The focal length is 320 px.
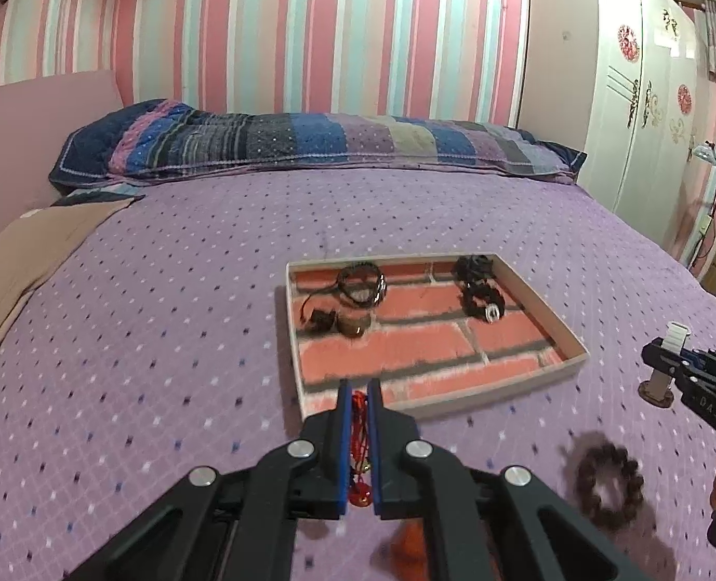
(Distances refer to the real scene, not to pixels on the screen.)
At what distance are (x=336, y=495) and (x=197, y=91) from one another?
1.785m

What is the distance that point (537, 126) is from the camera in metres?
1.432

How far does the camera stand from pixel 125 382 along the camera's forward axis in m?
0.270

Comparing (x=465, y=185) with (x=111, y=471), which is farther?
(x=465, y=185)

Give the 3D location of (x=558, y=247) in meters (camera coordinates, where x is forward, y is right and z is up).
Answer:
(0.622, 0.457, 0.101)

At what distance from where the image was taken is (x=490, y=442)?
0.830 ft

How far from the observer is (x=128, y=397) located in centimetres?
25.4

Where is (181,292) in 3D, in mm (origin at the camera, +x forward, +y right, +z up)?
(409, -252, -1)

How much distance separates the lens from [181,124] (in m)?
1.048

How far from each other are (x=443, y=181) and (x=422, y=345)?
747mm

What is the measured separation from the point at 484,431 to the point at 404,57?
1.729m

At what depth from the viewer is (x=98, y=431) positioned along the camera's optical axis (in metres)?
0.213

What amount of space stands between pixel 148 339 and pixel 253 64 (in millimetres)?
1517

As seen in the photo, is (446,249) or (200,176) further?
(200,176)

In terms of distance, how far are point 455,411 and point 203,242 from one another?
0.498 meters

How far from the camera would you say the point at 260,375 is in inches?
12.05

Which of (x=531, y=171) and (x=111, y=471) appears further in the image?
(x=531, y=171)

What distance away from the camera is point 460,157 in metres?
1.071

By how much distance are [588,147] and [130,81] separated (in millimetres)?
2337

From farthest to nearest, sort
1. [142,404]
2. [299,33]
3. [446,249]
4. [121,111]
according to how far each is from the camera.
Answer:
[299,33]
[121,111]
[446,249]
[142,404]

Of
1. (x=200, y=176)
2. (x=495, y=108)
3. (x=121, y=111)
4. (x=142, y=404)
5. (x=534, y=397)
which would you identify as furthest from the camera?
(x=495, y=108)

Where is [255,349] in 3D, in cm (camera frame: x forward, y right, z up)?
(33.5, -11.2, -6.4)

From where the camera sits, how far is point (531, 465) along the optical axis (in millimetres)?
228
